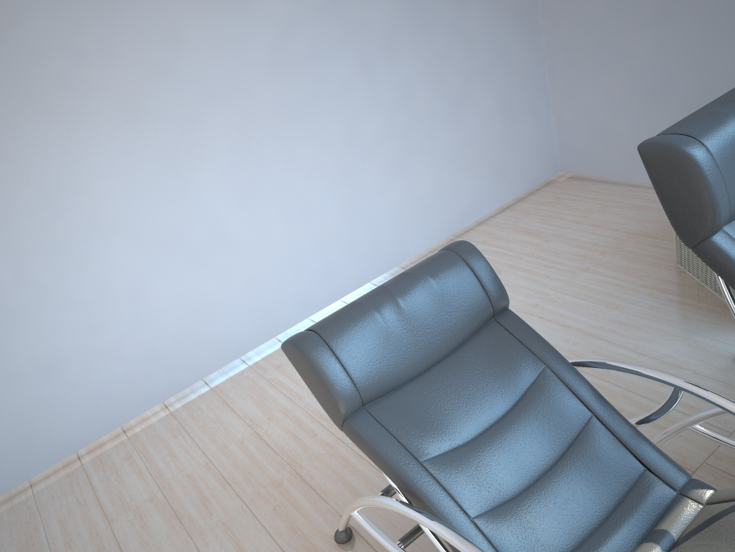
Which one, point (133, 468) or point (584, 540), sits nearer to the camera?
point (584, 540)

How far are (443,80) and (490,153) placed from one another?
2.20ft

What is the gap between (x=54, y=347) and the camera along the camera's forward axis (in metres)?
3.14

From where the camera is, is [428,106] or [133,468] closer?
[133,468]

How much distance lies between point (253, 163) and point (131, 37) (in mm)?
861

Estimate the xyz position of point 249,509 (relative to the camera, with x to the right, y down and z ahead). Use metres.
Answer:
(-0.50, 0.98, 2.69)

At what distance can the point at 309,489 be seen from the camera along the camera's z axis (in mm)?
2696

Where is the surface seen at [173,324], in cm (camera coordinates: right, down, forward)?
(-106, 26, 347)

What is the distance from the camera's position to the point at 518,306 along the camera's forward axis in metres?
3.53

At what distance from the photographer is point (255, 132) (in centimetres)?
348

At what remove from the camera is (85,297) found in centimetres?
317

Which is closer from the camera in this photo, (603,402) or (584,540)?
(584,540)

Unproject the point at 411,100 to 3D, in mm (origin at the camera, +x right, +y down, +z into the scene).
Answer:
(279, -1111, 4028)

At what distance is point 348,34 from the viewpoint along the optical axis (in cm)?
367

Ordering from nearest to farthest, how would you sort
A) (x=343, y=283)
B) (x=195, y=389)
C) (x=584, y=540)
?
(x=584, y=540) → (x=195, y=389) → (x=343, y=283)

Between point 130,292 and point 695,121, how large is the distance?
267 cm

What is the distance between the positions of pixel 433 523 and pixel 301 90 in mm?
2663

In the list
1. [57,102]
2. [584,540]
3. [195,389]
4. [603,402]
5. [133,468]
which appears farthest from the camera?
[195,389]

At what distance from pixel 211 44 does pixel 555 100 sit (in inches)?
104

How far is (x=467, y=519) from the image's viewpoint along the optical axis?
1690mm

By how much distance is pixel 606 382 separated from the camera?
280cm

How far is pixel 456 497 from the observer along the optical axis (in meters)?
1.73

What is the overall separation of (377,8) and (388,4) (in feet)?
0.27
